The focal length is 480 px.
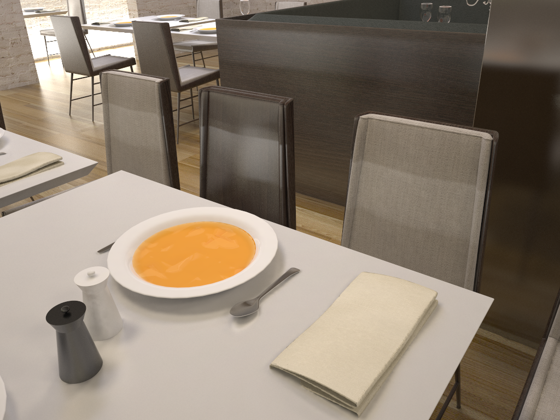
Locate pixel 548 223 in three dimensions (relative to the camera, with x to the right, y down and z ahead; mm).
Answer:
(856, 109, 1546)

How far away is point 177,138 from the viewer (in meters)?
3.80

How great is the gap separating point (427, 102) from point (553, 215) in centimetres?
89

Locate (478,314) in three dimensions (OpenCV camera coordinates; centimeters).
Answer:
(32, 20, 78)

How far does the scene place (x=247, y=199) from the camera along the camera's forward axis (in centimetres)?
161

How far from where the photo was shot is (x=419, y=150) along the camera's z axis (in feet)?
3.98

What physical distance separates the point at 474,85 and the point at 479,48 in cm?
15

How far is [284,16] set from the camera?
2.75 meters

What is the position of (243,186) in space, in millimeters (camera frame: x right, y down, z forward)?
(-120, -12, 1602)

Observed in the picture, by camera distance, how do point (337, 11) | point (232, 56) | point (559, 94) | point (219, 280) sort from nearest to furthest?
point (219, 280) → point (559, 94) → point (232, 56) → point (337, 11)

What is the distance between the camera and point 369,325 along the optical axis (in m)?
0.74

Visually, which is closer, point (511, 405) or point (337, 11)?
point (511, 405)

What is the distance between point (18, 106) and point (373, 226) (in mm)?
4789

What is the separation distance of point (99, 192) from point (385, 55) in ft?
5.14

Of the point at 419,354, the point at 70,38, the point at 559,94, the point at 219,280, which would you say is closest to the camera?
the point at 419,354

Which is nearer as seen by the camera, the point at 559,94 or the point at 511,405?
the point at 559,94

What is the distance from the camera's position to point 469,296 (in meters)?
0.82

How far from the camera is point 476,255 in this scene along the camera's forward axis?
3.93ft

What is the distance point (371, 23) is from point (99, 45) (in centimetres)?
690

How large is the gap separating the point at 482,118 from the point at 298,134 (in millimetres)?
1345

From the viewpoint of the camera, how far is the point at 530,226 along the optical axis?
1.58 metres

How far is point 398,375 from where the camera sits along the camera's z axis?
0.67 metres

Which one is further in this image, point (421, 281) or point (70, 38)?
point (70, 38)
